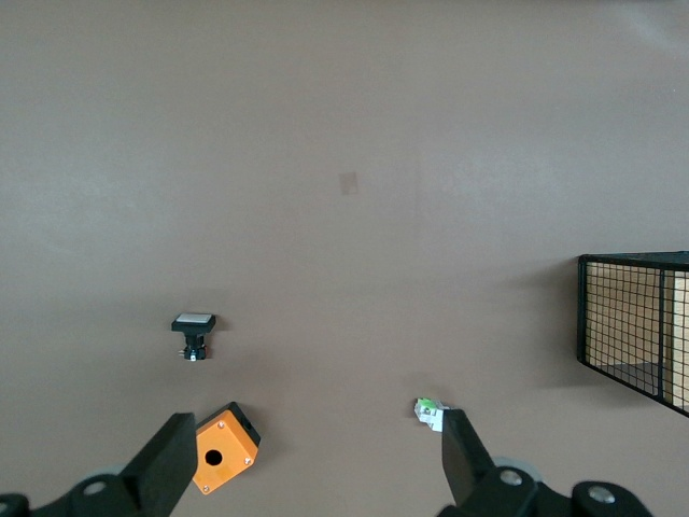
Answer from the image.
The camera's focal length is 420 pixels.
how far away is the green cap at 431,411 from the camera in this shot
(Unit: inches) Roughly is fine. around 22 inches
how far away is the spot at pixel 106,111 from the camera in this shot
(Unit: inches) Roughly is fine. around 22 inches
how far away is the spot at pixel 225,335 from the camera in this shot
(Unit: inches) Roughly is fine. around 23 inches
